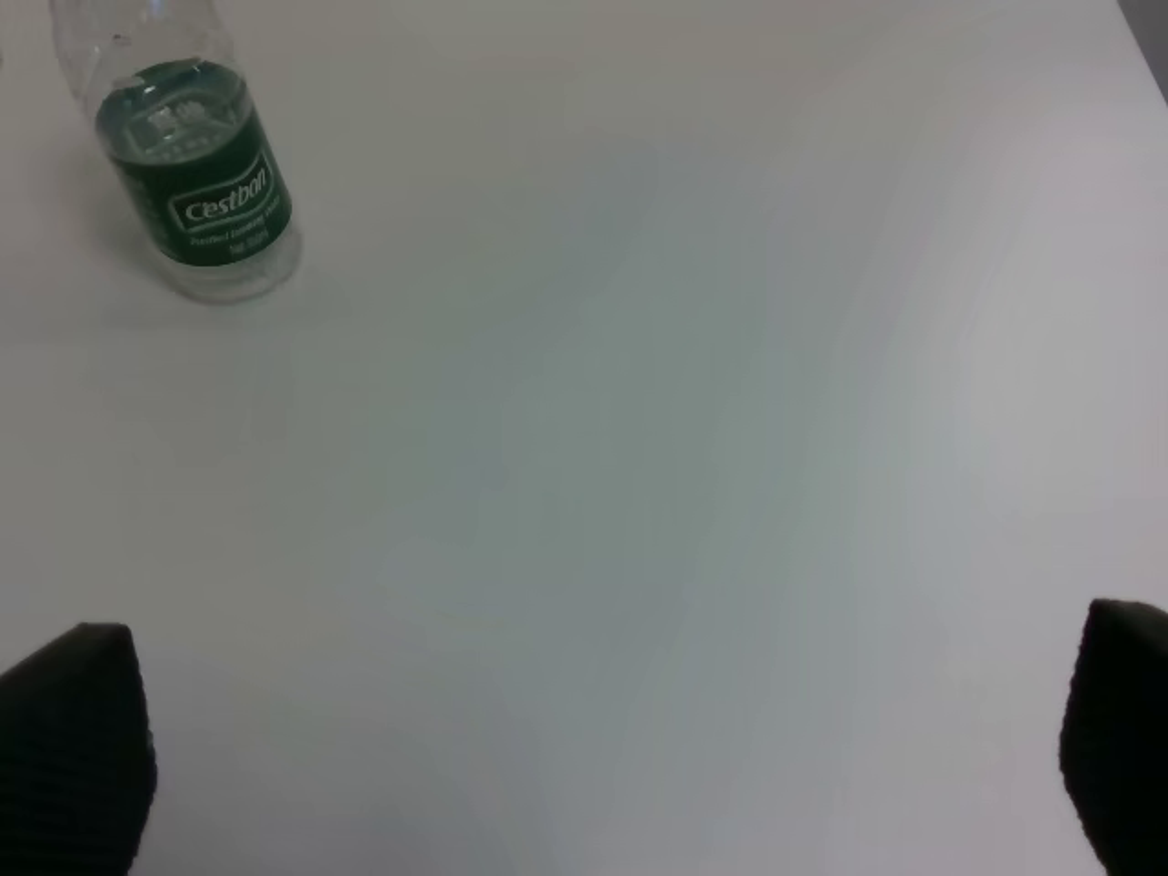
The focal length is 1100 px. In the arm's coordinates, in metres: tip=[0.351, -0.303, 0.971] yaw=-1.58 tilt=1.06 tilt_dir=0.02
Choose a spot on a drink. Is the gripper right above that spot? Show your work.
Drink: pixel (192, 174)
Where the gripper would land: below the picture
Offset right in the picture ≈ -0.143 m
Offset up in the picture ≈ 0.257 m
Picture right, in the arm's axes = (cos(yaw), sin(yaw)) = (cos(-1.58), sin(-1.58)) = (-0.009, -1.000)
Picture up, in the arm's axes = (-sin(yaw), cos(yaw)) = (1.000, -0.009)
Move = offset right × picture right + offset up × picture up = -0.143 × (-0.009, -1.000) + 0.257 × (1.000, -0.009) = (0.258, 0.141) m
Goal = tip + move = (0.351, -0.303) + (0.258, 0.141) = (0.609, -0.162) m
Length of the move = √(0.258² + 0.141²) = 0.294 m
Lined up (within 0.02 m)? 0.294 ≥ 0.02, so no
